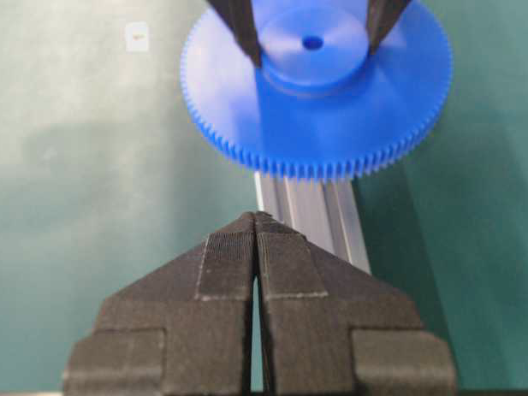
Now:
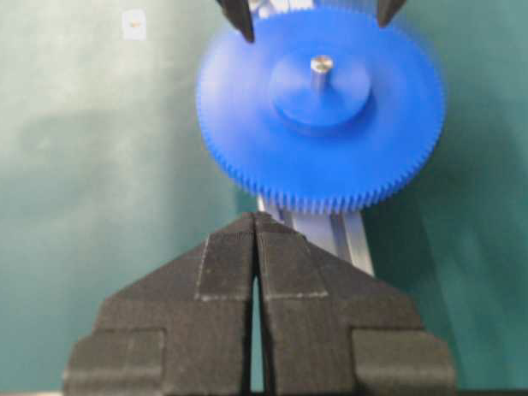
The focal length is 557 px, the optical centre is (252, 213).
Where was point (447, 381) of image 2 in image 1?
on the gripper
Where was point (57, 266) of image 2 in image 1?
[61, 275]
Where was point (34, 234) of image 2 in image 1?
[38, 244]
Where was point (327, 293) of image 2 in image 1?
on the gripper
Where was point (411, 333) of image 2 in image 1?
on the gripper
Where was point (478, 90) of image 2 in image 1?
[476, 99]
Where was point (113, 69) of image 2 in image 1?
[116, 81]
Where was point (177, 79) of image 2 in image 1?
[179, 90]
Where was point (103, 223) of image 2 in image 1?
[107, 232]
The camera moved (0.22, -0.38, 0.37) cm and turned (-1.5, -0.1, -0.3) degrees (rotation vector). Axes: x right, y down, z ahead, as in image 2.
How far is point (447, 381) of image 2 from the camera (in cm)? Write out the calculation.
Match in image 1: it moves with the camera, so can't triangulate
Depth ≈ 7.8 cm
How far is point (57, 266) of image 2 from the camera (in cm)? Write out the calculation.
Match in image 1: (61, 275)
Lens distortion: small
Without the rotation = (61, 275) rotated by (1.5, 0.1, 0.3) degrees = (62, 259)
Shift in y = 259 − 266 = -7 px, too small to triangulate
Depth ≈ 35.3 cm
